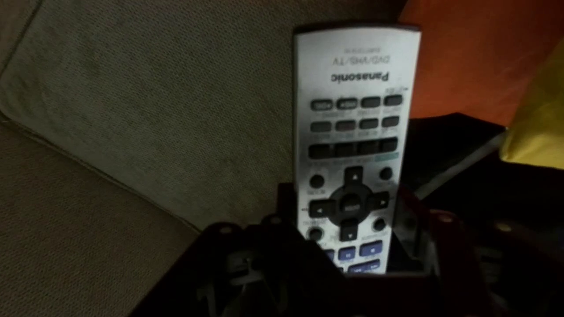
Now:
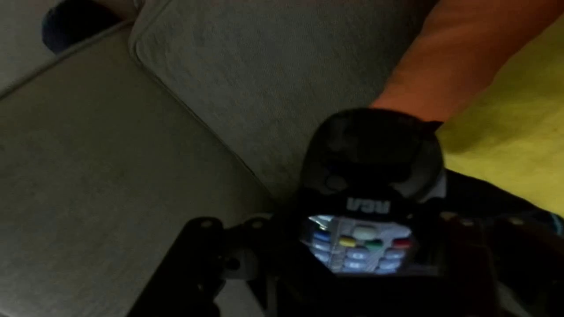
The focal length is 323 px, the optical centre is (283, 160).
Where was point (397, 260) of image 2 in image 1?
moved
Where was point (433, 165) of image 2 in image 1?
moved
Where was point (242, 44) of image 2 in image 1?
[156, 62]
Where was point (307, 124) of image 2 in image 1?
[272, 156]
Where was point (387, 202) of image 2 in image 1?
moved
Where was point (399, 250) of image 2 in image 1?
moved
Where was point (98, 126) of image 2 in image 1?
out of view
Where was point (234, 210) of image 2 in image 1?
hidden
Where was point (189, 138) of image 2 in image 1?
[107, 213]
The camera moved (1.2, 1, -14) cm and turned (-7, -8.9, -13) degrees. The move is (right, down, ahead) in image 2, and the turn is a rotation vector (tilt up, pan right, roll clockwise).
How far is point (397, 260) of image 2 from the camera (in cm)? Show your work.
Same point in image 1: it moved, so can't triangulate
Depth ≈ 13.2 cm
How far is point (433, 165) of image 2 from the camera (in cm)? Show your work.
Same point in image 1: it moved, so can't triangulate
Depth ≈ 12.2 cm
